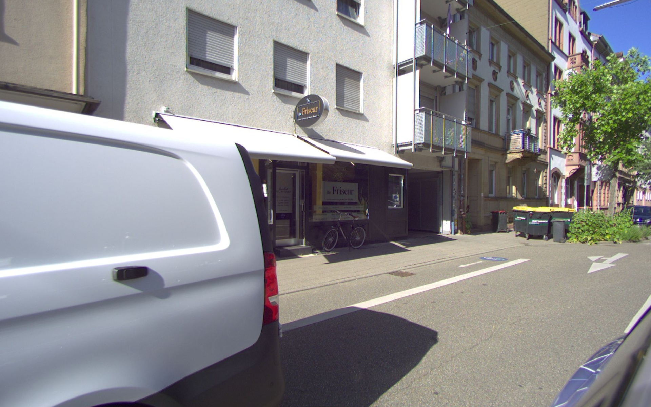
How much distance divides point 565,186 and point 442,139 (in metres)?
19.6

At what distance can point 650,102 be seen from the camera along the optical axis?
12.9m

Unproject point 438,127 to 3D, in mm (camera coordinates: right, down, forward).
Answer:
(4041, -2381, 11545)

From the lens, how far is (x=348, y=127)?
10.7 metres

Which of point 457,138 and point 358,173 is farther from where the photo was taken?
point 457,138

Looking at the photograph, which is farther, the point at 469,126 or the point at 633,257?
the point at 469,126

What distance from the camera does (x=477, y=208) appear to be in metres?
16.8

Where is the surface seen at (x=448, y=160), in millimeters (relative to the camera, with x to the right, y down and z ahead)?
(5492, -1615, 14547)

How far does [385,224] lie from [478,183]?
25.3ft

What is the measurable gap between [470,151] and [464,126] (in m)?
3.24

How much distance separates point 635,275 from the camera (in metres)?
6.96

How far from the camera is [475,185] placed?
16.9 meters

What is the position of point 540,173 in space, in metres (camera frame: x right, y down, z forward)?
(14.53, -1.67, 22.32)

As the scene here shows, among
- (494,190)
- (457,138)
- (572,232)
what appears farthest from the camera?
(494,190)

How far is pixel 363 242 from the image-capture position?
10524 mm

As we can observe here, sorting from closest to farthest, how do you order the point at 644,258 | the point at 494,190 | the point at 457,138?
the point at 644,258, the point at 457,138, the point at 494,190

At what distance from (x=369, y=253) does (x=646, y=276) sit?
592 cm

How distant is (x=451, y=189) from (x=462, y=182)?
2.55 feet

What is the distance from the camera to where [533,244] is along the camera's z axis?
12.8 m

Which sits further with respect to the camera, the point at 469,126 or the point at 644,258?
the point at 469,126

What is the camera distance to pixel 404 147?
12.1 m

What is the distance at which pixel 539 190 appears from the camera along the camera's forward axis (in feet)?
73.7

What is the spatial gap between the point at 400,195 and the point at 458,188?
4081mm
